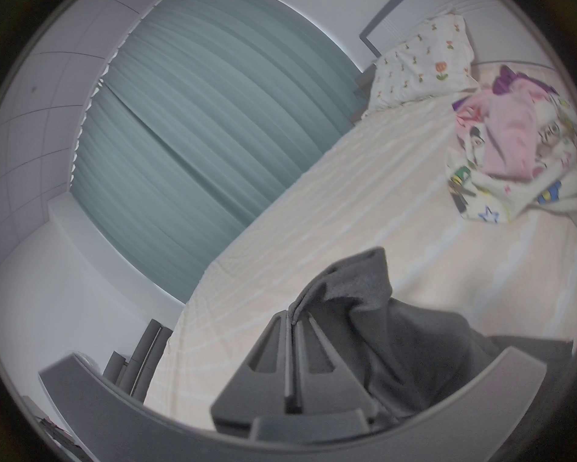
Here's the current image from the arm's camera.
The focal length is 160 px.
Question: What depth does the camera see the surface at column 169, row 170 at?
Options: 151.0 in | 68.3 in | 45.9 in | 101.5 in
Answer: 45.9 in

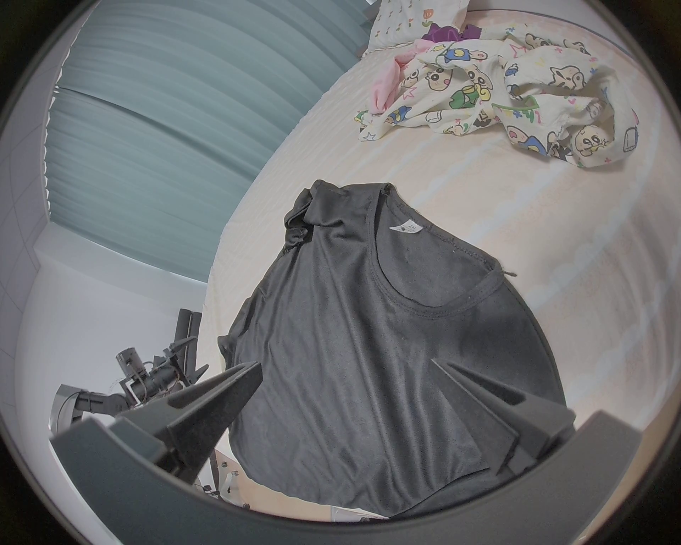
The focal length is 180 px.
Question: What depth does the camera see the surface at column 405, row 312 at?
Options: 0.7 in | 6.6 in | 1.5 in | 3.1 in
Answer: 6.6 in

